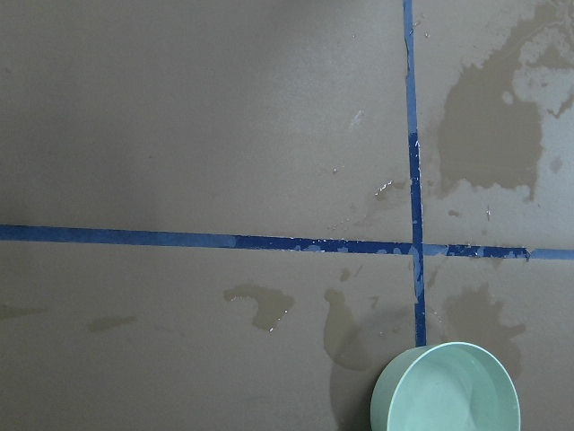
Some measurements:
Of the point at x=215, y=224 and the point at x=481, y=283, which is a longer way from the camera? Answer: point at x=481, y=283
What depth would a depth sensor at the camera report for the point at x=109, y=78? Report lengths in cm. Round it. Just the number. Answer: 30
What's the camera depth reading for the point at x=471, y=414? Report lengths in cm. Round it. Just the number. Answer: 34
Quick one: depth of the point at x=217, y=348? Report lengths in cm. Round it. Just the number. Answer: 30
please estimate depth for the point at x=228, y=272
Report lengths in cm. Round it. Just the number. Answer: 31
